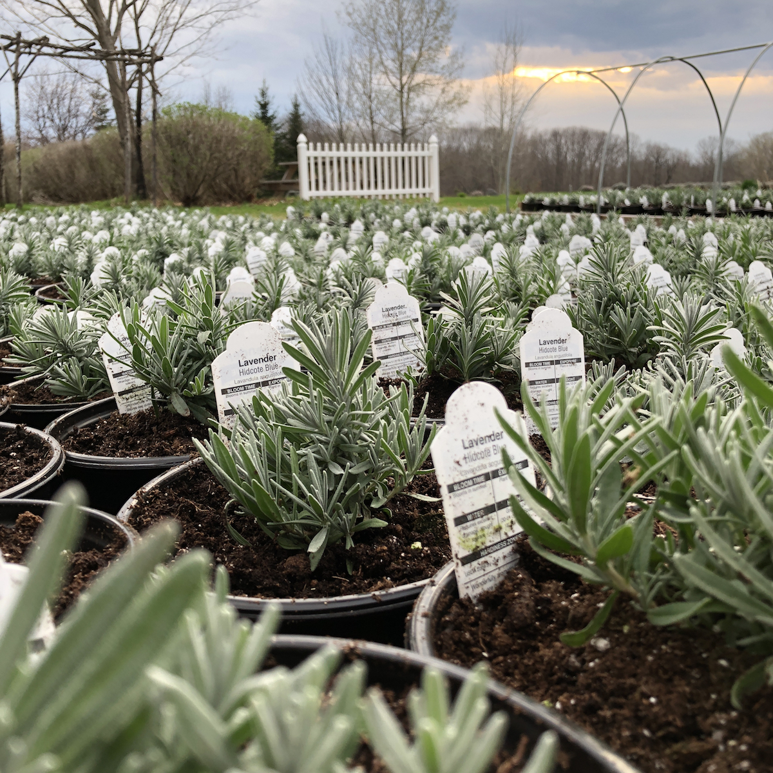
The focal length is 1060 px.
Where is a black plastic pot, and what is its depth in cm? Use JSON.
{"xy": [321, 611], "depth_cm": 50.4}
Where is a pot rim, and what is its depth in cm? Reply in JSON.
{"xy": [294, 603], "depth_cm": 50.3}
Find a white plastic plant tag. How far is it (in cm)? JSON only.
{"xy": [479, 484], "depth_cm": 49.6}
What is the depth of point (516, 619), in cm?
46.4
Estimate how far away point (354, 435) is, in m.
0.560
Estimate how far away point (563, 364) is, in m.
0.670
